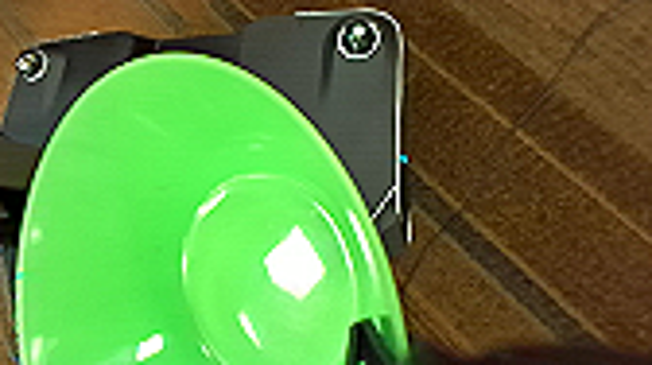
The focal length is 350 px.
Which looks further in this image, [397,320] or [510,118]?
[510,118]

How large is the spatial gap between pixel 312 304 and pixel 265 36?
43.4 centimetres

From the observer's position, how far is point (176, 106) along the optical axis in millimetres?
168

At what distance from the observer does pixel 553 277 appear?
0.627 m

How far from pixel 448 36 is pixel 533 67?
172 mm

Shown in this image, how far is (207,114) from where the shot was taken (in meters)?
0.169

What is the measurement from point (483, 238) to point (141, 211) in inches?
24.52

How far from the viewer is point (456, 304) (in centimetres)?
65.5

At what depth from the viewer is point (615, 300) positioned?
23.79 inches

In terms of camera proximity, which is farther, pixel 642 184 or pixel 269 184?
pixel 642 184

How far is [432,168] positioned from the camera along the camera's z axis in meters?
0.688

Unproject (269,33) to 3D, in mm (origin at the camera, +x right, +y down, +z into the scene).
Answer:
(-79, -212, 497)

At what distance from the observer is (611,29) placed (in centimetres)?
64.7

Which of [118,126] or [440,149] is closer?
[118,126]

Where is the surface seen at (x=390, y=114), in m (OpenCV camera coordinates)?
(0.081, -0.085, 0.440)

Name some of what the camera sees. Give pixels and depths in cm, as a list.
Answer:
- lime green bowl (199,219): 18.8 cm

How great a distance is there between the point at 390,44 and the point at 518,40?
1.271 ft

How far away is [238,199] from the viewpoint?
7.21 inches
